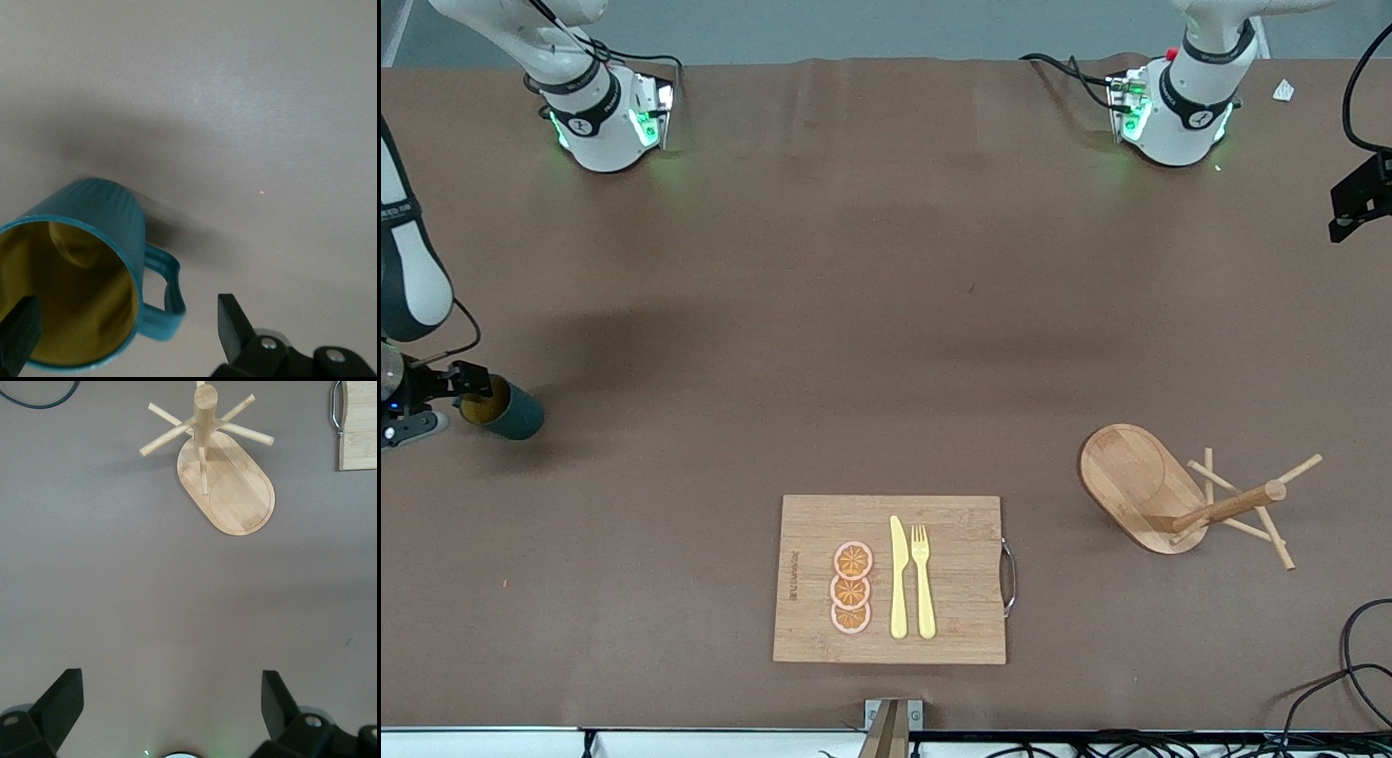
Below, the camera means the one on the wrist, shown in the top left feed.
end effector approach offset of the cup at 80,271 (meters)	0.06
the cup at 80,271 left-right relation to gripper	left
